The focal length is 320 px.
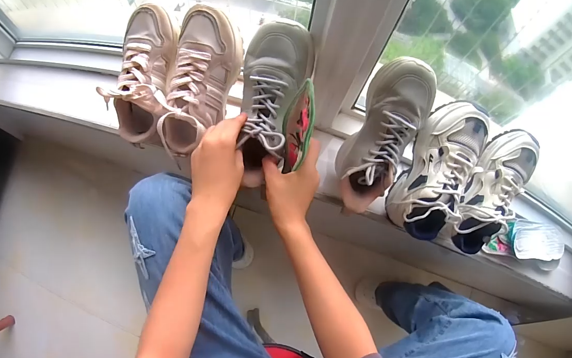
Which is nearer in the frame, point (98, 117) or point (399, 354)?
point (399, 354)

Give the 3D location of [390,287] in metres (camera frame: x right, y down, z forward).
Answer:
(0.250, 0.243, 0.684)

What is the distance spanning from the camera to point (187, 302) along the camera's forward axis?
32.0cm

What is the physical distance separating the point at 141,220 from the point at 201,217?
0.317 ft

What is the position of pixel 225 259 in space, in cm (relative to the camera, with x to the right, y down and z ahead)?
(-9.2, 12.2, 46.8)

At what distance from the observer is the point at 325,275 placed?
0.370m

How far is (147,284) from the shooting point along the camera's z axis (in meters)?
0.375

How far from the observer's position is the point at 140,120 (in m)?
0.483

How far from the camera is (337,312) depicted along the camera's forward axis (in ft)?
1.122

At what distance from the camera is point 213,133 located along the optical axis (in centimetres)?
36.5

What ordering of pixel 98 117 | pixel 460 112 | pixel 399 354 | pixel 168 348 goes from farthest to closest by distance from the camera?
1. pixel 98 117
2. pixel 399 354
3. pixel 460 112
4. pixel 168 348

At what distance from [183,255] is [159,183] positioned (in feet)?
0.391

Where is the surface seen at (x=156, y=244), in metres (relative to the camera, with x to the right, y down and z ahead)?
(-0.164, 0.081, 0.372)

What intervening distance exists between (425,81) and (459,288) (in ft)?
2.395

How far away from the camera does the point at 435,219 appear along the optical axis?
1.382 feet

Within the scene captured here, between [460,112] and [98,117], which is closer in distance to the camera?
[460,112]

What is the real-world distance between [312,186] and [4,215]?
1039 millimetres

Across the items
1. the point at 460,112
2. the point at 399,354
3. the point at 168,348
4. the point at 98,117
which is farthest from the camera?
the point at 98,117

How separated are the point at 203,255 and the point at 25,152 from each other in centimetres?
92.2

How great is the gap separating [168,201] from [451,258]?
77.2cm

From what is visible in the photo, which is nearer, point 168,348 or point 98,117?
point 168,348

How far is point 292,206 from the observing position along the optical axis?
39.6 cm

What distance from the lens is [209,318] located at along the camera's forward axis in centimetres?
39.8
